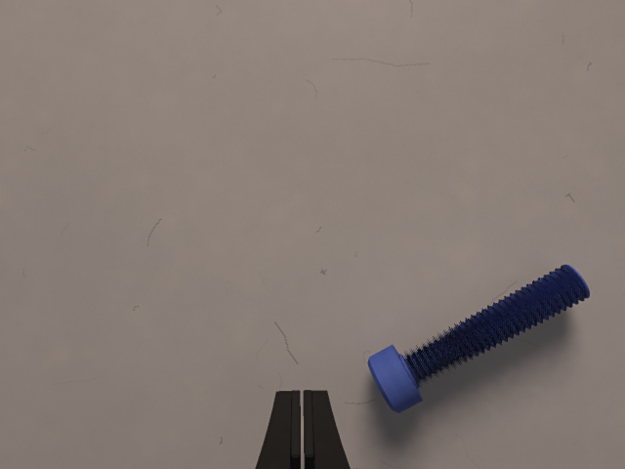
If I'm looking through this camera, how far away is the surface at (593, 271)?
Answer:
15.1cm
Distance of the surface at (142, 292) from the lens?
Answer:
16.6cm
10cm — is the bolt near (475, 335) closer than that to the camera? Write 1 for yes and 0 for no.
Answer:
0
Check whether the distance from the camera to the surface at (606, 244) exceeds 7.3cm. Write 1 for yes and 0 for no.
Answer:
1
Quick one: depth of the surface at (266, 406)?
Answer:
16.1cm
